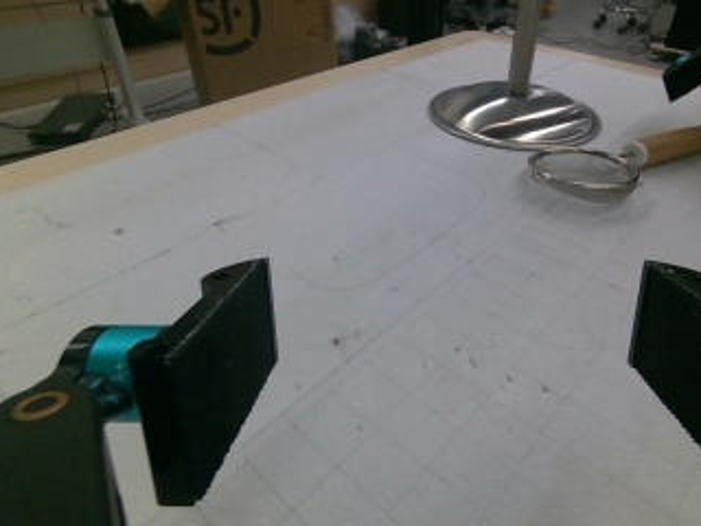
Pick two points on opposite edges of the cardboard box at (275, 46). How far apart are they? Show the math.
Physical span ≈ 52.6 cm
Opposite edges: (188, 52), (334, 42)
Span in pixels = √((334 - 188)² + (52 - 42)²) = 146 px
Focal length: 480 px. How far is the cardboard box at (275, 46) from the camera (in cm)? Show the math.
Depth = focal length × physical span / span in pixels = 480 × 52.6 / 146 = 172.9 cm
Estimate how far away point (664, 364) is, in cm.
9.3
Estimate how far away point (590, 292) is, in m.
0.24
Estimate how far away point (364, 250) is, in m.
0.26
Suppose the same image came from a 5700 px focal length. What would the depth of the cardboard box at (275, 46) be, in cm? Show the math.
Depth = focal length × physical span / span in pixels = 5700 × 52.6 / 146 = 2053.6 cm
